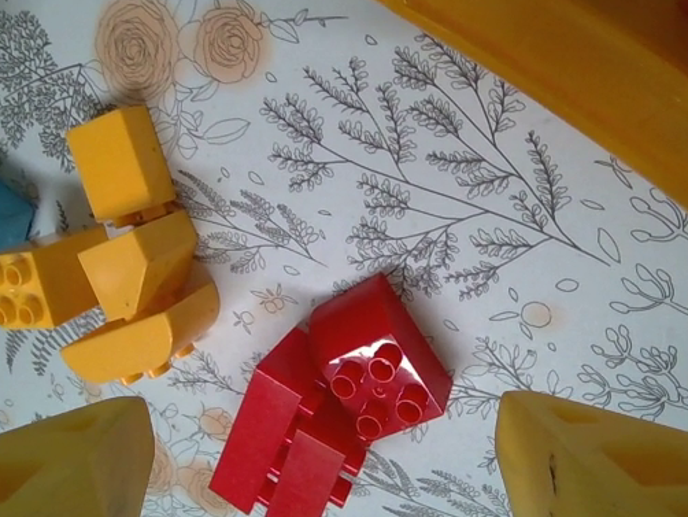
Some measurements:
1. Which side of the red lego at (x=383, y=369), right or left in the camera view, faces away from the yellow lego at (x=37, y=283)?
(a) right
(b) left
(a)
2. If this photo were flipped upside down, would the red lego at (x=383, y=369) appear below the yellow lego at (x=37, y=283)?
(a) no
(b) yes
(a)
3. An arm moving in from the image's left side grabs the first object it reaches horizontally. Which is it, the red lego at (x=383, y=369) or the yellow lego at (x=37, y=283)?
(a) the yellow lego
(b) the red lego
(a)
